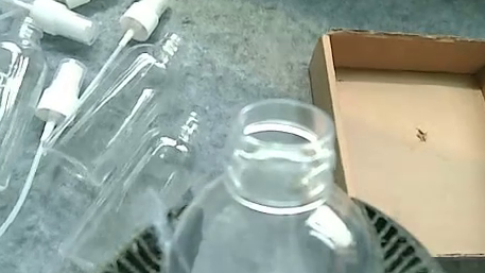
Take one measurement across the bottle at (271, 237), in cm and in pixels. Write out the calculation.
True size ~ 4.4 cm
Edge pixels: (173, 237), (370, 237)
Apparent size = 370 - 173 = 197 px
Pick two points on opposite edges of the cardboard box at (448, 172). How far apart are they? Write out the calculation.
True size ~ 15.6 cm
Edge pixels: (407, 34), (474, 256)
Apparent size = sqrt((474 - 407)**2 + (256 - 34)**2) = 232 px
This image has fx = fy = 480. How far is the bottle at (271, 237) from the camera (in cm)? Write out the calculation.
Depth = focal length * true size / apparent size = 480 * 4.4 / 197 = 10.7 cm
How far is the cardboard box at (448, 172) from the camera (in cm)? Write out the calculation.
Depth = focal length * true size / apparent size = 480 * 15.6 / 232 = 32.3 cm
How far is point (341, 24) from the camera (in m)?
0.377
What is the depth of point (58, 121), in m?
0.301
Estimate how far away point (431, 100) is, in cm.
36.2
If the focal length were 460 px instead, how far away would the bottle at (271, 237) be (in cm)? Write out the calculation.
Depth = focal length * true size / apparent size = 460 * 4.4 / 197 = 10.3 cm
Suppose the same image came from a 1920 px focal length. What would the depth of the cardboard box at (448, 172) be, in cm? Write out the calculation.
Depth = focal length * true size / apparent size = 1920 * 15.6 / 232 = 129.1 cm
